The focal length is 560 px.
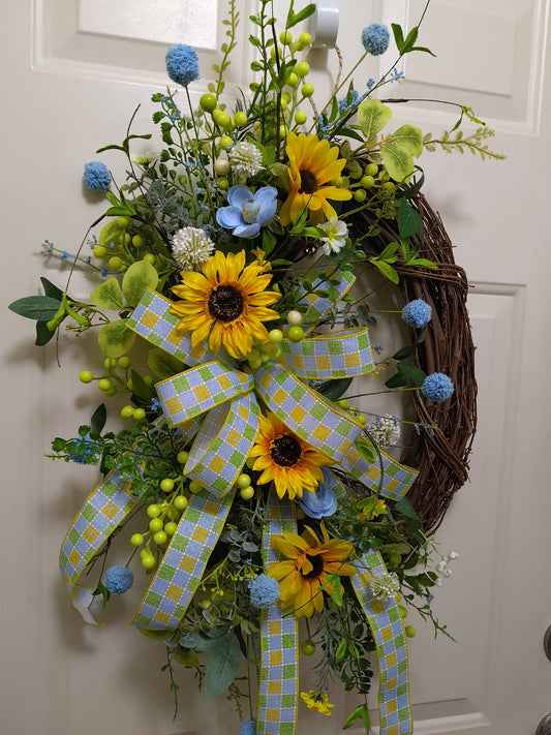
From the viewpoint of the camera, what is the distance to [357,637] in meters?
0.81

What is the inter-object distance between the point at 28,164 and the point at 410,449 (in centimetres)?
71

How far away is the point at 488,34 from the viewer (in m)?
0.92

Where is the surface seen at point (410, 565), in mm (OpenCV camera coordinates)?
(195, 286, 809)

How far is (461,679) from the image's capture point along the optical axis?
100 cm

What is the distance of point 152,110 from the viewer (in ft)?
2.65

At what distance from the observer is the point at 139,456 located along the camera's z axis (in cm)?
72

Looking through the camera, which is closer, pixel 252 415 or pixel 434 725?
pixel 252 415

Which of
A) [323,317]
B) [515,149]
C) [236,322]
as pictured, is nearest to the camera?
[236,322]

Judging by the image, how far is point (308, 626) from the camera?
82cm

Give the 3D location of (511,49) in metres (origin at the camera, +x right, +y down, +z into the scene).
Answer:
(0.39, -0.53, 0.94)

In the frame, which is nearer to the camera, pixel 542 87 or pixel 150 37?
pixel 150 37

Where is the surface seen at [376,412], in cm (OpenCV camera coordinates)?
(16, 7, 91)

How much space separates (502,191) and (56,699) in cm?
108

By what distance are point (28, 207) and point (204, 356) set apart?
0.34 meters

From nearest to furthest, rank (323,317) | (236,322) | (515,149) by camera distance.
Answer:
(236,322) → (323,317) → (515,149)

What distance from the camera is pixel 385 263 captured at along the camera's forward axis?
759 mm

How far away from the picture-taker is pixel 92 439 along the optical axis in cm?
73

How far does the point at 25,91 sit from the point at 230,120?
31 cm

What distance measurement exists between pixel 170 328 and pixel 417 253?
36 cm

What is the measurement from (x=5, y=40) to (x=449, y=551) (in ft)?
3.40

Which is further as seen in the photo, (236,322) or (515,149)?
(515,149)

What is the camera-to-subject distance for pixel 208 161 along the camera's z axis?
738mm
